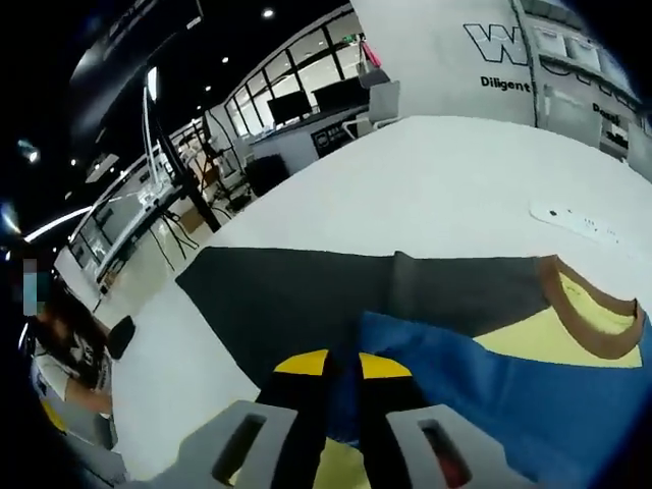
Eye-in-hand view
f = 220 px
- depth reading for pixel 348,331 (metres): 0.139
- pixel 417,338 camera distance (metres): 0.111
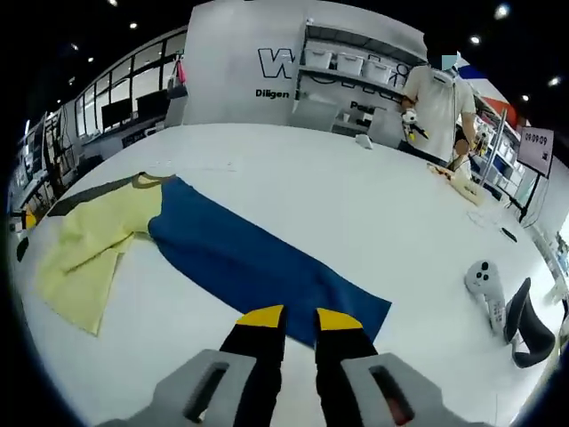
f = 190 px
- depth reading for pixel 162,243 (metres): 0.203
- pixel 245,189 camera distance (metres): 0.333
